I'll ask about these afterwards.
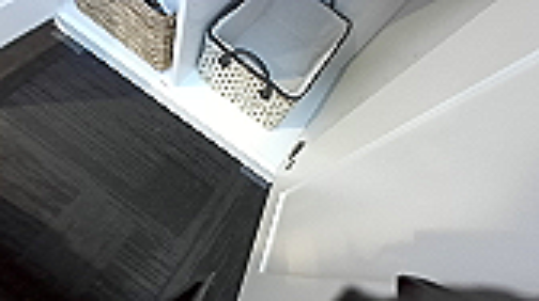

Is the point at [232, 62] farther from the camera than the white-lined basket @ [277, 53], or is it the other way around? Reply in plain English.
The farther one is the white-lined basket @ [277, 53].
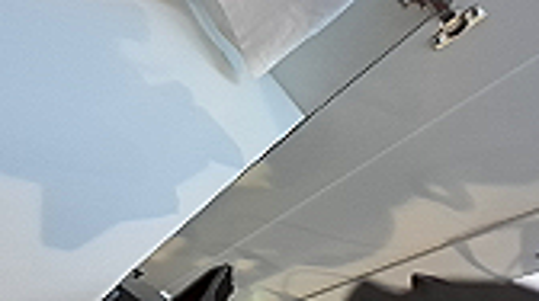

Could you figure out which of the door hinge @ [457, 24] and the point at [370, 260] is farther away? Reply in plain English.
The point at [370, 260] is more distant.
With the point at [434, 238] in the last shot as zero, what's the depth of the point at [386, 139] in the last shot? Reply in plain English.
About -60 mm.
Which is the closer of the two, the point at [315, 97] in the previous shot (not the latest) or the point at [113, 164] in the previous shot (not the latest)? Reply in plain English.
Closer: the point at [113, 164] in the previous shot (not the latest)
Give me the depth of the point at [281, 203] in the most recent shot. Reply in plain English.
I'd say 458 mm.
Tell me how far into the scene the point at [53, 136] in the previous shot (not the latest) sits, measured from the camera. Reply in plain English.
741 mm.
